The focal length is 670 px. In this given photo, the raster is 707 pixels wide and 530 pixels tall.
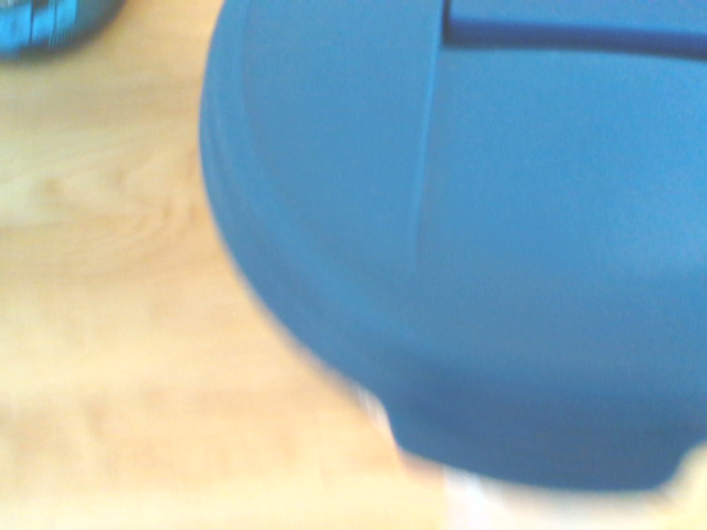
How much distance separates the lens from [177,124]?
1.176 ft

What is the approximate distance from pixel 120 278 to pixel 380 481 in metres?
0.157

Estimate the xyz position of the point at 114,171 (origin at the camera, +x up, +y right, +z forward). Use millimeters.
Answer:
(45, -125, 351)

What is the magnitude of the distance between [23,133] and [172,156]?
85 mm

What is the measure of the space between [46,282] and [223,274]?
8.7 centimetres

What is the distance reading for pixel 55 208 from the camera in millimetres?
345

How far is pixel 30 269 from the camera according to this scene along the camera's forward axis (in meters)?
0.334

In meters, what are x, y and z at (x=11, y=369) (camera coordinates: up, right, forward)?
(-0.052, -0.161, 0.317)

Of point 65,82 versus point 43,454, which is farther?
point 65,82

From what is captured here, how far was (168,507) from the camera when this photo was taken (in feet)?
0.947

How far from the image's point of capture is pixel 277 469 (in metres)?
0.290

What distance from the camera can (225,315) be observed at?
0.317m

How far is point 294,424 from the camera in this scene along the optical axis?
296 millimetres

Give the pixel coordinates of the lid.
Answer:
(497, 242)

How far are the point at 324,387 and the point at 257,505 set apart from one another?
56mm

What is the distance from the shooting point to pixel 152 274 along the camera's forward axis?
0.327m

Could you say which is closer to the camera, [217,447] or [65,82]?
[217,447]
